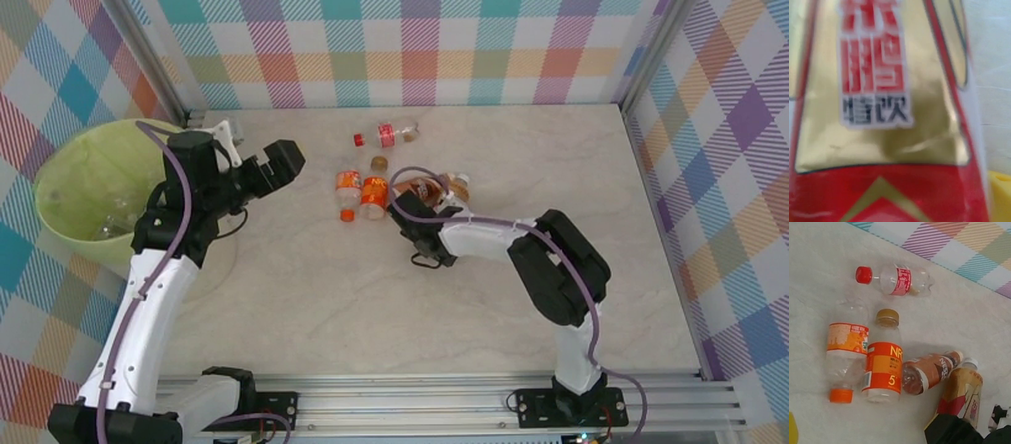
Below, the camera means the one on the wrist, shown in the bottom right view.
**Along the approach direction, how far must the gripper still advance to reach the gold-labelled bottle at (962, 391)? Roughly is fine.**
Approximately 30cm

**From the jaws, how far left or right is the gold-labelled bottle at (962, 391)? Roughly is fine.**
Right by 7cm

